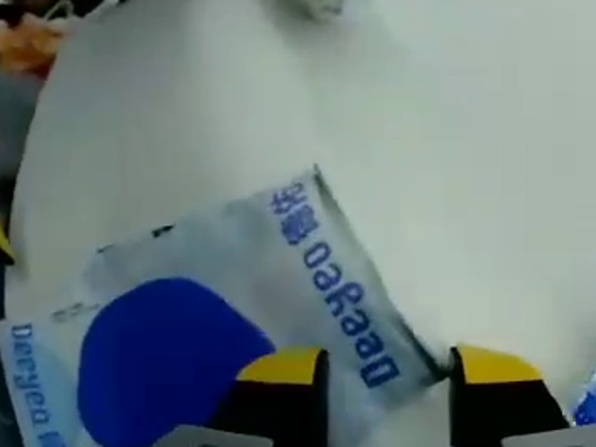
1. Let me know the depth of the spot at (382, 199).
0.157 metres
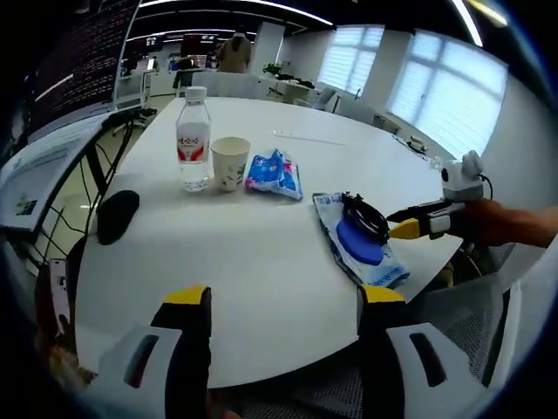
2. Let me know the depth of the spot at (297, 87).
2.972 metres
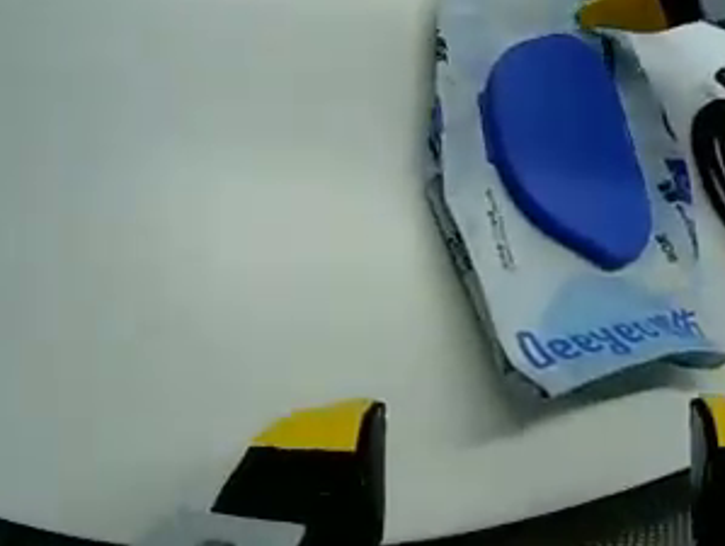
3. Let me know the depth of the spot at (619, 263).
0.177 metres
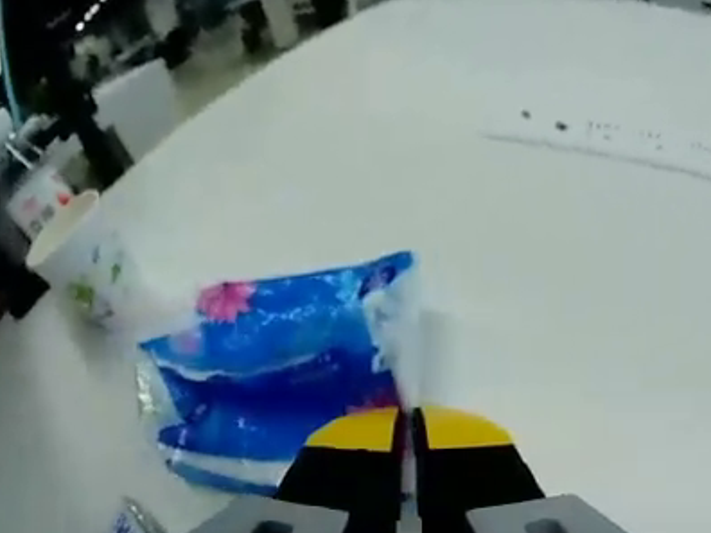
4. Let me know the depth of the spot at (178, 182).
0.369 metres
